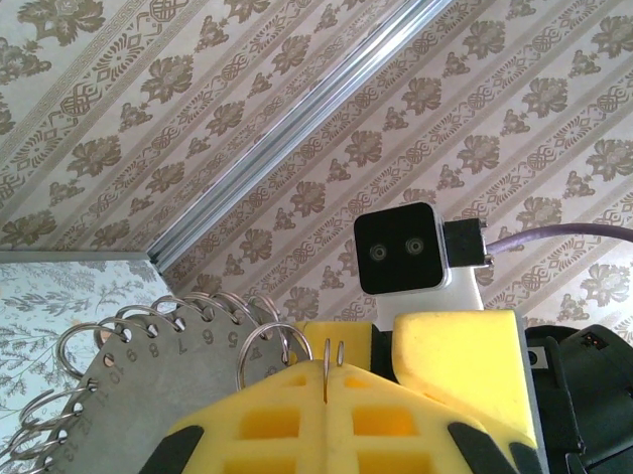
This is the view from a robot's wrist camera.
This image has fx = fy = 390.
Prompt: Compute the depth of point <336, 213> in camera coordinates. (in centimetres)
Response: 71.3 centimetres.

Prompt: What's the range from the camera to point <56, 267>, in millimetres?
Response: 529 millimetres.

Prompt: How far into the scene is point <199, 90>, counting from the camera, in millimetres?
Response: 511 millimetres.

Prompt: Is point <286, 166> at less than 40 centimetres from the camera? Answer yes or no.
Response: No.

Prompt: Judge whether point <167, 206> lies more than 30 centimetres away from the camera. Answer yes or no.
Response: Yes.

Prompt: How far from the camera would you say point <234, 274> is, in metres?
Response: 0.760 metres.

